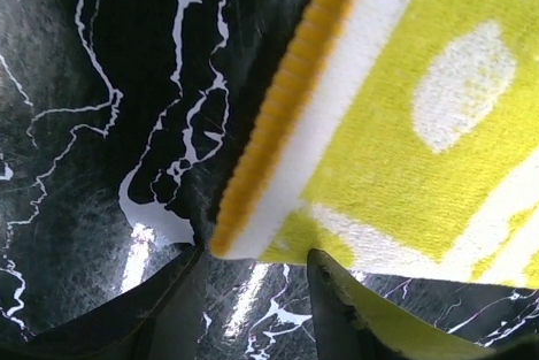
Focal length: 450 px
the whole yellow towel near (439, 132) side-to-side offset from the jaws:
right: 57 millimetres
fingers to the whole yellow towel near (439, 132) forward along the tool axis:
23 millimetres
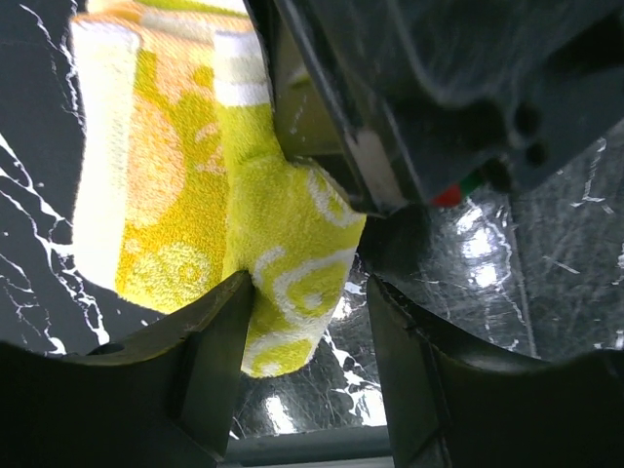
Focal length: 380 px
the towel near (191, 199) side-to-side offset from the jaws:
left: 46 millimetres
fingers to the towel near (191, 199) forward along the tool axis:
26 millimetres
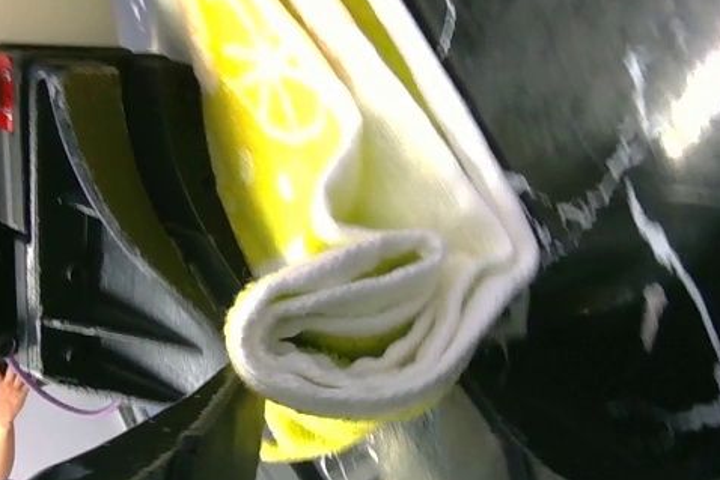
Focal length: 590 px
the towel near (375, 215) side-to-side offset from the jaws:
right: 6 millimetres
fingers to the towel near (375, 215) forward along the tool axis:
10 millimetres
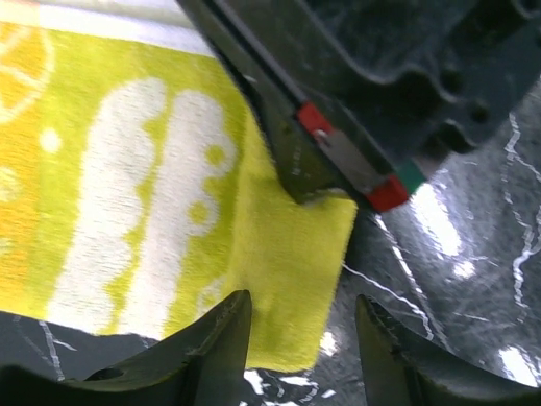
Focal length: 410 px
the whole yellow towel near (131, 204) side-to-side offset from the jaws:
left: 64 millimetres
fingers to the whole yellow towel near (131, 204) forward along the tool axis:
30 millimetres
